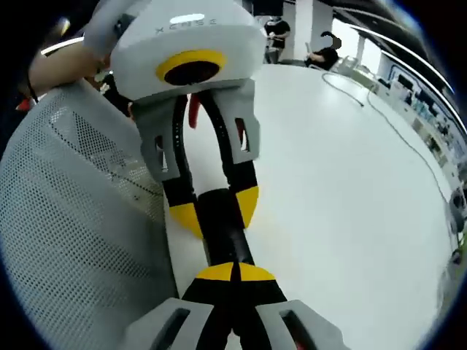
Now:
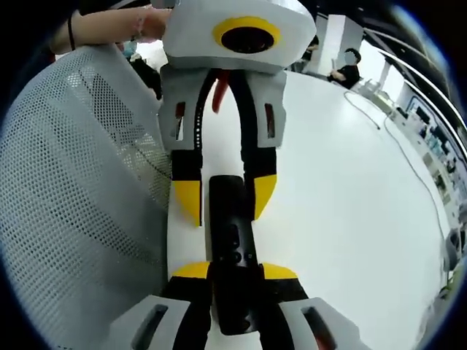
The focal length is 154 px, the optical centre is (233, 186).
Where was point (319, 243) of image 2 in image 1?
[313, 236]
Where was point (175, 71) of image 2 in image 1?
[142, 106]
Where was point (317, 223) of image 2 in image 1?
[308, 217]
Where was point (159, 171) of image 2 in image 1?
[153, 194]
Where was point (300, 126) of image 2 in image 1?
[281, 121]
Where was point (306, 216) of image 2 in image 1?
[297, 212]
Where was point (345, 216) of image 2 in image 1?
[337, 205]
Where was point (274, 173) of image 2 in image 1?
[255, 184]
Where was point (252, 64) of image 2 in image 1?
[213, 84]
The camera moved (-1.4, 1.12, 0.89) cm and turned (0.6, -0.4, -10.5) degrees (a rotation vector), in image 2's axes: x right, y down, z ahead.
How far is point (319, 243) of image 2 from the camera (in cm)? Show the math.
Match in image 1: (313, 236)
Lens distortion: too large to triangulate
Estimated depth ≈ 13.8 cm
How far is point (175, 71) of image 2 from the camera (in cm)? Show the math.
Match in image 1: (142, 106)
Lens distortion: too large to triangulate
Estimated depth ≈ 7.7 cm
